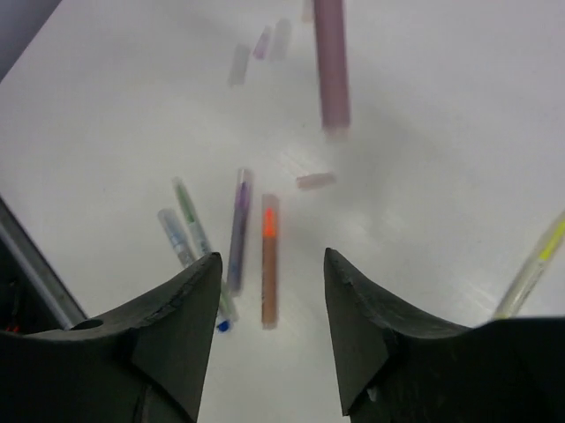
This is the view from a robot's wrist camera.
<question>What side-to-side motion aligns the claw with the purple pen seen at <244, 174>? Use m.</question>
<answer>Left 0.032 m.</answer>
<question>How far across, left or right, is the orange highlighter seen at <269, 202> from the jaws? Use m.</question>
<answer>Left 0.007 m.</answer>
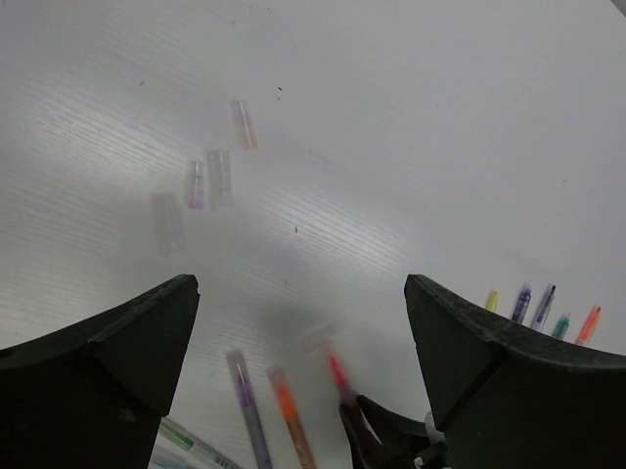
<question>What side-to-side motion aligns the claw with the purple pen seen at <236, 359>? Use m.</question>
<answer>Left 0.056 m.</answer>
<question>How far across, left or right, is the orange highlighter seen at <275, 373> from the jaws? Use m.</question>
<answer>Left 0.027 m.</answer>
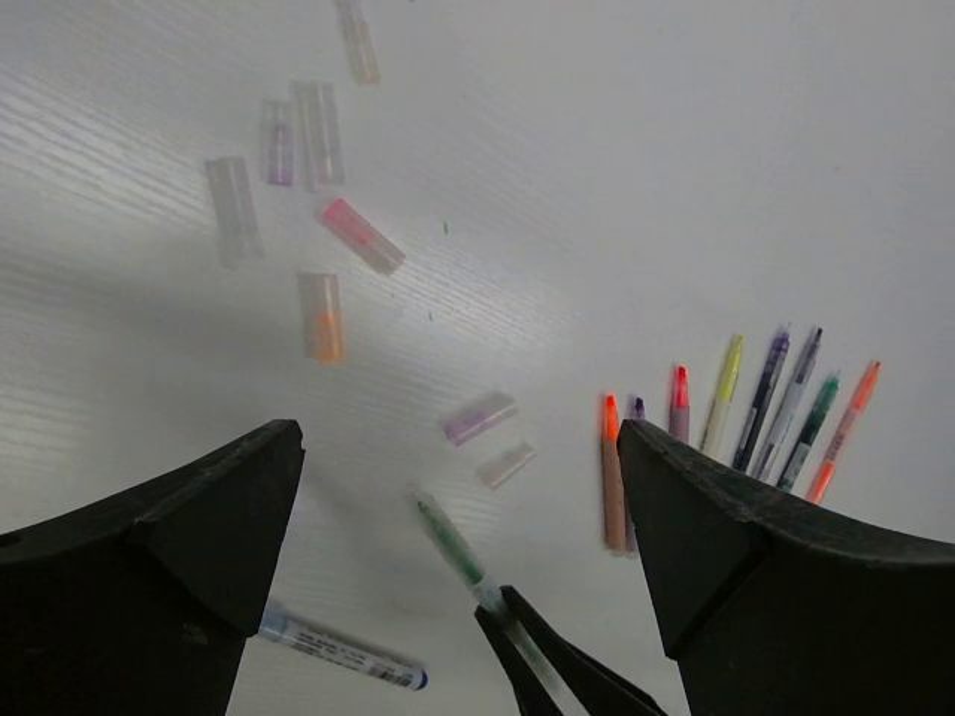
<question>What side-to-side motion aligns the claw with the green pen seen at <827, 394>? Use m.</question>
<answer>Right 0.272 m.</answer>
<question>How far across, left or right, is the orange pen seen at <615, 513> from the jaws? Use m.</question>
<answer>Right 0.090 m.</answer>
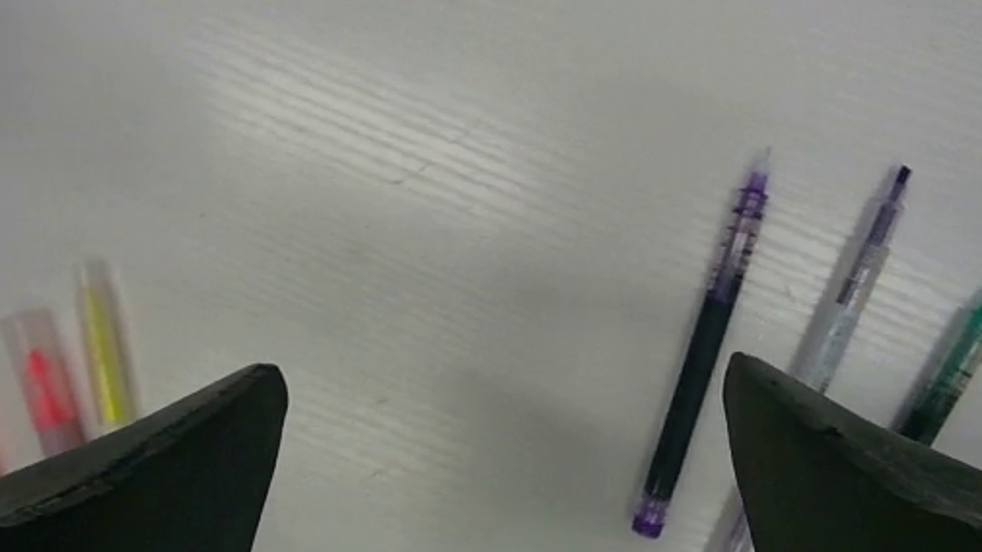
<question>What side-to-side motion aligns the claw with the purple pen seen at <747, 214>? Use m.</question>
<answer>Right 0.070 m.</answer>
<question>How far across, left or right, is the red pen seen at <30, 331> from the jaws? Use m.</question>
<answer>Left 0.161 m.</answer>
